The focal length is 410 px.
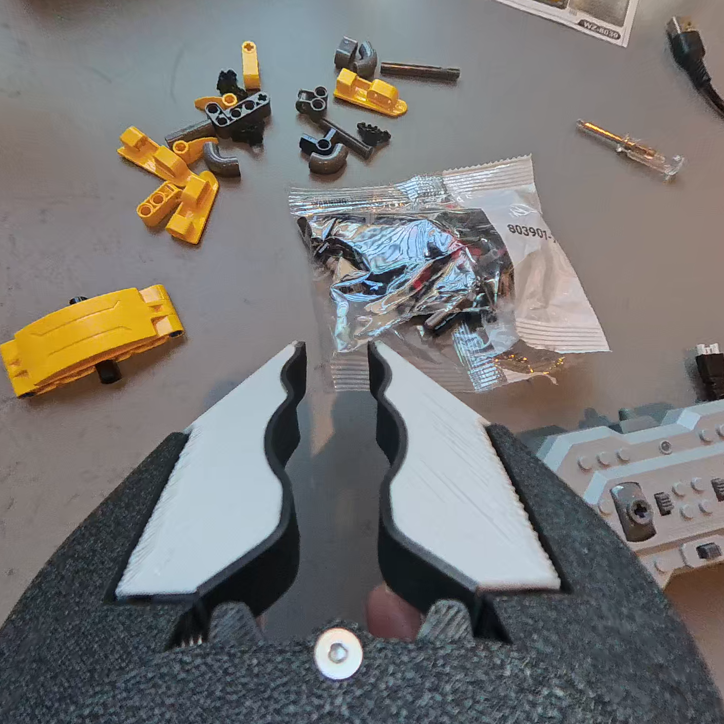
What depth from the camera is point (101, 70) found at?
0.22 m

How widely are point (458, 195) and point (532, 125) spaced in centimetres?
6.9

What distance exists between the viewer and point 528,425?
0.20 metres

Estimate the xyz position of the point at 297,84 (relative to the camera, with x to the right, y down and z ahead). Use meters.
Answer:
(-0.035, -0.145, 0.230)

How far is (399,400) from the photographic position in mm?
106

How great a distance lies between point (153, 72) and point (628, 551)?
0.920 ft

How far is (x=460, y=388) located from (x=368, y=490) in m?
0.06

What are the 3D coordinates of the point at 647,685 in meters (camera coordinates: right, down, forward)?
(0.036, 0.041, 0.051)

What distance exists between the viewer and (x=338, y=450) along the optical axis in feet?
0.59

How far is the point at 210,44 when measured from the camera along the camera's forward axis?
0.755ft

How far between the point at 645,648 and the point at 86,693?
7.3 centimetres

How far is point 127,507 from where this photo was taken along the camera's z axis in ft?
0.24

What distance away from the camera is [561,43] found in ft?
0.86

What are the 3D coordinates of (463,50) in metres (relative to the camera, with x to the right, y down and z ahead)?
(0.057, -0.174, 0.252)

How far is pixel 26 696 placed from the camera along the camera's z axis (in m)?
0.05

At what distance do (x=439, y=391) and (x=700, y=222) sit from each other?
0.22m

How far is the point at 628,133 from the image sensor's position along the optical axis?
0.822ft
